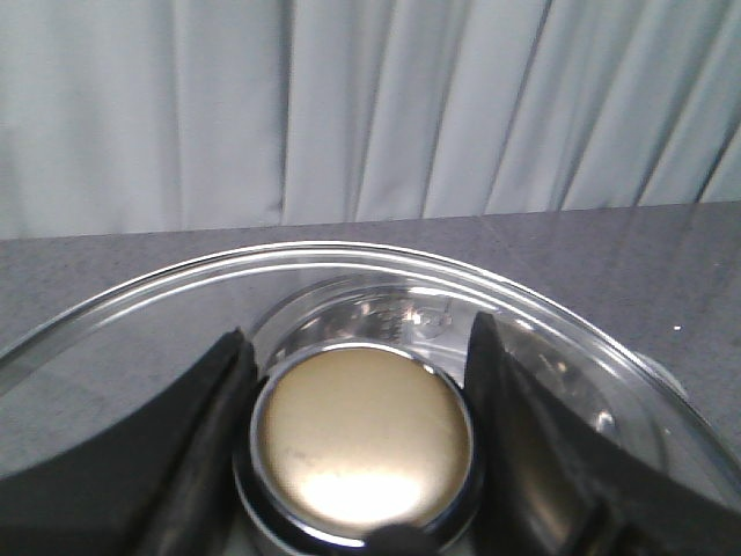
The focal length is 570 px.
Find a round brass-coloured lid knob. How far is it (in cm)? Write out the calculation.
Pixel: (364, 439)
Opposite edges: (257, 461), (468, 418)
Apparent span = √((468 − 257)² + (461 − 418)²) = 215 px
True span ≈ 3.7 cm
Distance = focal length × true span / apparent span = 570 × 3.7 / 215 = 9.8 cm
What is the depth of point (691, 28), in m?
0.722
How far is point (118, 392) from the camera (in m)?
0.460
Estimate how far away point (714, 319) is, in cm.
63.2
